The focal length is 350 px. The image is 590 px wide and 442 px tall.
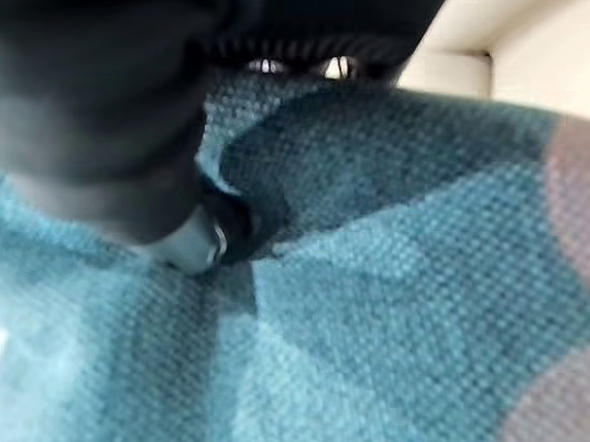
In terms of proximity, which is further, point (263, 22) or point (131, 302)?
point (131, 302)

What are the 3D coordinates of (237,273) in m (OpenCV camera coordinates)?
(-0.017, 0.015, 0.098)

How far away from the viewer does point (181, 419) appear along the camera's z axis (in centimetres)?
8.9

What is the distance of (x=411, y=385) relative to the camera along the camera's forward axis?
0.267ft

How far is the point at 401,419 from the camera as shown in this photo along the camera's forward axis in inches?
3.17

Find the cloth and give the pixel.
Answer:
(394,313)

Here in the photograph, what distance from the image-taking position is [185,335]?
9.4 centimetres

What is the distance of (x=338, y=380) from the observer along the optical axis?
3.38 inches

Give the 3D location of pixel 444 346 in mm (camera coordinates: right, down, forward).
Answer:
(33, 29, 81)

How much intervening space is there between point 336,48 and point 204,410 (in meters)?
0.10

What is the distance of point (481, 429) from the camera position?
3.01 inches

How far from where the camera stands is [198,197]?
78mm

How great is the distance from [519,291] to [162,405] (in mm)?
91

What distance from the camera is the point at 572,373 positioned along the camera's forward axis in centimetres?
7.5

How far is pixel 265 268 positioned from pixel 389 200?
0.122 feet

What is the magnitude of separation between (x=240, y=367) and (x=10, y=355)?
72 mm
